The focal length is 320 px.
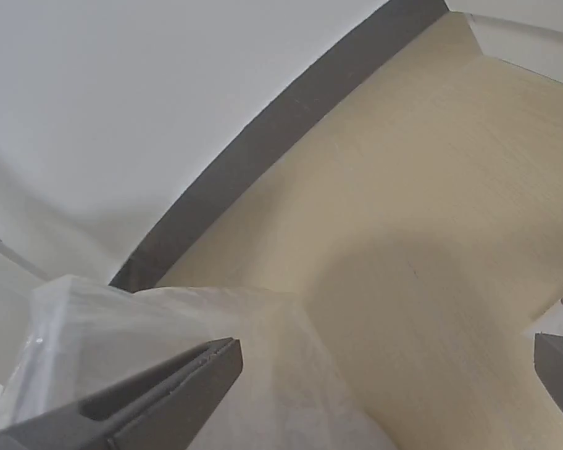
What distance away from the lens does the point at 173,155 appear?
1.971 ft

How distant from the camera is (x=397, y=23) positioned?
1.543ft

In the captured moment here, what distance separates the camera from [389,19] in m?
0.466

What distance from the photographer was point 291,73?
52.5 centimetres

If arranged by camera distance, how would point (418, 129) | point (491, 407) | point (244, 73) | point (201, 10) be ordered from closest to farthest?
point (491, 407) < point (418, 129) < point (201, 10) < point (244, 73)

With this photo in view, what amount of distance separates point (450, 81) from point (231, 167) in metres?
0.426

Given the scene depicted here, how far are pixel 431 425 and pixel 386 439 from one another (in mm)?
41

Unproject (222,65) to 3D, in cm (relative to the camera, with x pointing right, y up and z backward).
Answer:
(-11.0, 26.0, -50.8)

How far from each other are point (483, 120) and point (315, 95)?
0.323m

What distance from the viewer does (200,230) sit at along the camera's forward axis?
0.713 m

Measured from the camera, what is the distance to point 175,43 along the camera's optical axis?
479 mm

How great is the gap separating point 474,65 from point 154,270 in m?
0.772

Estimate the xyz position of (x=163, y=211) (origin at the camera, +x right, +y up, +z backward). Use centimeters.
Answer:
(-24.6, 2.4, -67.4)

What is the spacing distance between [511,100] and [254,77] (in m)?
0.411

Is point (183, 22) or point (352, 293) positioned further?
point (183, 22)

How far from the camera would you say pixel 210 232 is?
68.7cm

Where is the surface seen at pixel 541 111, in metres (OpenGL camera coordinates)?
(0.269, 0.117, -0.247)

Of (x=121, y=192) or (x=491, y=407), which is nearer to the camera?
(x=491, y=407)

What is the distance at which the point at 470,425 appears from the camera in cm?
19.0

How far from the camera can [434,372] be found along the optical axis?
23.1cm

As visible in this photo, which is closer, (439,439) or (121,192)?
(439,439)

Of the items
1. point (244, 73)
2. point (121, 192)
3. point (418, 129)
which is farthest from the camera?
point (121, 192)

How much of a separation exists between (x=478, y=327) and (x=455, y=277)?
2.00 inches
